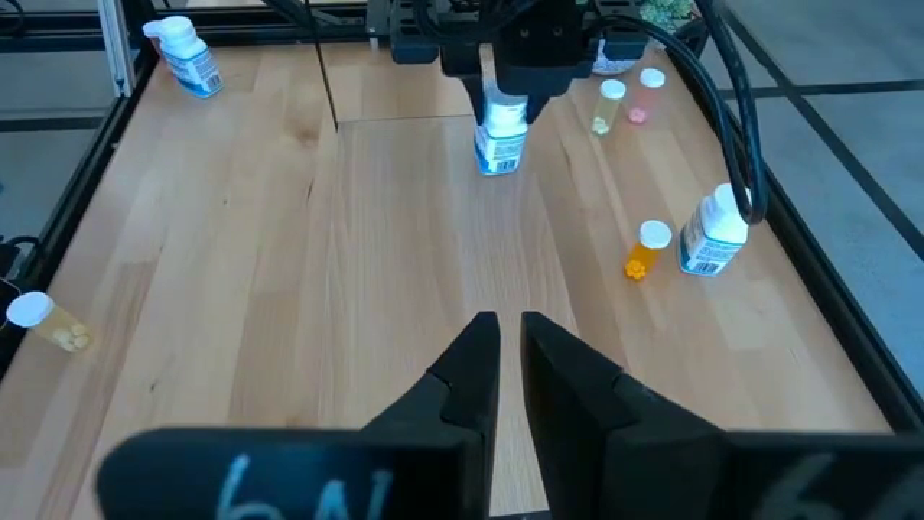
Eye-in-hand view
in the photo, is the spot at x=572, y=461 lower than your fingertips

Yes.

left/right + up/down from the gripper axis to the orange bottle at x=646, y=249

To line the gripper up with the orange bottle at x=646, y=249 in its own frame, it should move 15.2 centimeters right and 8.0 centimeters down.

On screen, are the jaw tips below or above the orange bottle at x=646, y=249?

The jaw tips appear below the orange bottle at x=646, y=249 in the 2D image.

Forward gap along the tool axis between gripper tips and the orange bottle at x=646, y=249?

Approx. 28.6 centimeters.

